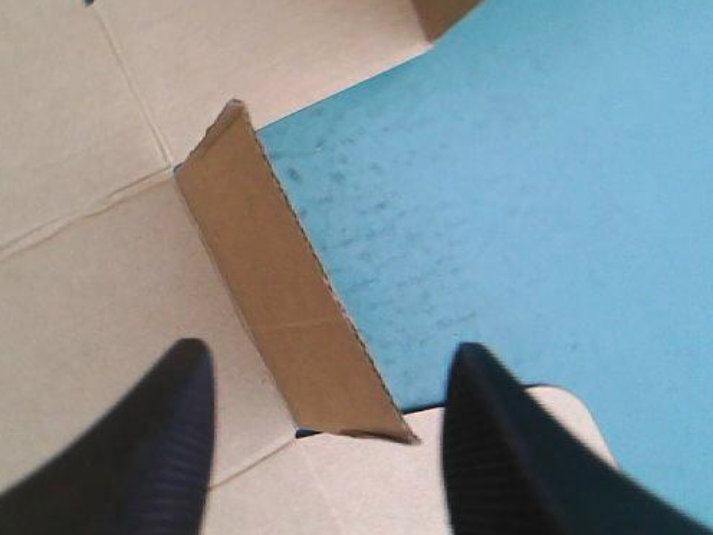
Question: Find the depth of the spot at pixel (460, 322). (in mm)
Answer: Estimated at 264 millimetres.

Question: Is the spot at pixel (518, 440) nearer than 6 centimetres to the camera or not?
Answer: no

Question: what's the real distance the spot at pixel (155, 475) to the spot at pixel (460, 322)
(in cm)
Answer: Straight line: 19.0 centimetres.

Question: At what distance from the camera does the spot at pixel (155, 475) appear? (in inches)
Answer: It's 3.3 inches away.

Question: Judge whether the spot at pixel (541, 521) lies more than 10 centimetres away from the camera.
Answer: no

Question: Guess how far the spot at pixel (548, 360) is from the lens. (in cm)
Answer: About 27.2 centimetres.

